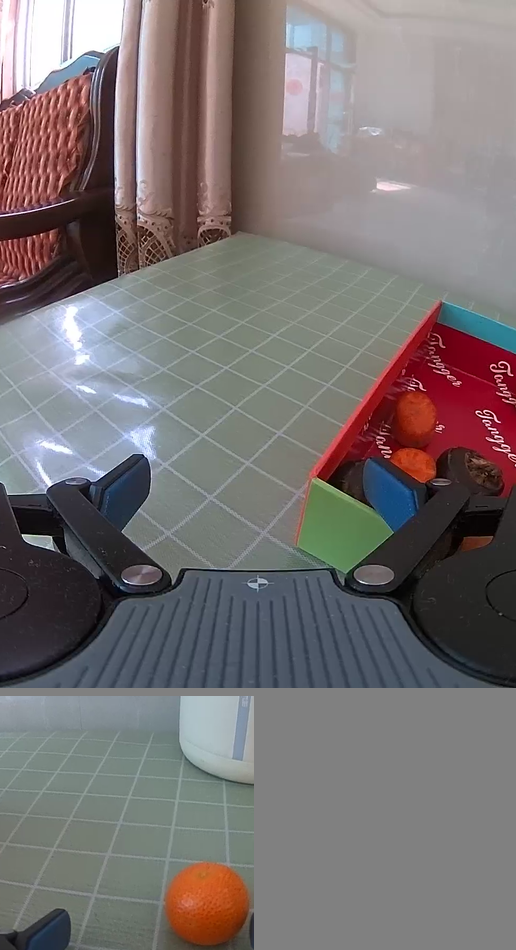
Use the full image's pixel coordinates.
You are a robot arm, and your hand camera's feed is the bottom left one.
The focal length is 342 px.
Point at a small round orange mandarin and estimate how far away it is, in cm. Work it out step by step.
Position in the image: (206, 903)
Endpoints: (164, 904), (249, 904)
Span in the image = 249 - 164 = 85 px
Physical span ~ 3.9 cm
Depth = focal length * physical span / span in the image = 342 * 3.9 / 85 = 15.7 cm
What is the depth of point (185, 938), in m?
0.153
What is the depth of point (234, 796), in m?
0.265
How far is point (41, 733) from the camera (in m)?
0.360
